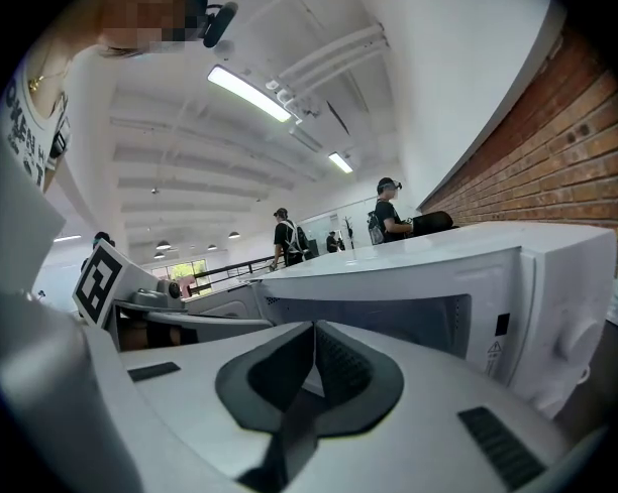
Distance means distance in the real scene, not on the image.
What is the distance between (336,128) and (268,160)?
78.56 inches

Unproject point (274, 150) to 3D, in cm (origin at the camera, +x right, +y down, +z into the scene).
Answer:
(-84.7, -228.9, 324.8)

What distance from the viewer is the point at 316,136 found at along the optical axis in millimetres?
2268

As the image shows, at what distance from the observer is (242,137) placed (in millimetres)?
2523

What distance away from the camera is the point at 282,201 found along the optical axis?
17.611 feet

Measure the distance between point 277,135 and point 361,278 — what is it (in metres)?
3.608

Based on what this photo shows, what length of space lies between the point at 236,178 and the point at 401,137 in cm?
420.7

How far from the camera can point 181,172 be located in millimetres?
2794

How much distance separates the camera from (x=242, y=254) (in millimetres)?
5189

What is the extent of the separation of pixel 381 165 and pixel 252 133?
11.677 feet

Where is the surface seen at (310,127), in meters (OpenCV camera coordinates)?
(0.008, -1.855, 2.012)

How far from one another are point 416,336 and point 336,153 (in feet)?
11.510

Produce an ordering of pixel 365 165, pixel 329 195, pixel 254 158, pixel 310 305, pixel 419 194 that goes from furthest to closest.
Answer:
1. pixel 329 195
2. pixel 365 165
3. pixel 254 158
4. pixel 419 194
5. pixel 310 305

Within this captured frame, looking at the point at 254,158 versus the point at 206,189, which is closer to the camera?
the point at 254,158

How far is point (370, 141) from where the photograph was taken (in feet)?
9.900

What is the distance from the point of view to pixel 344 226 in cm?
473.6

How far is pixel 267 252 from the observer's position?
4873 mm

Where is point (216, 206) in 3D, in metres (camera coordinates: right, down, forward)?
(-3.074, -1.335, 4.559)

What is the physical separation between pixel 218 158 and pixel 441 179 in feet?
13.778

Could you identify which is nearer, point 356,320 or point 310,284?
point 310,284

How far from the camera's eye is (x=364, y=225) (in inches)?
176.33

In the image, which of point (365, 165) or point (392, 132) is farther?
point (365, 165)

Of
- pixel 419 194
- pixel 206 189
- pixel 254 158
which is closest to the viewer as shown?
pixel 419 194
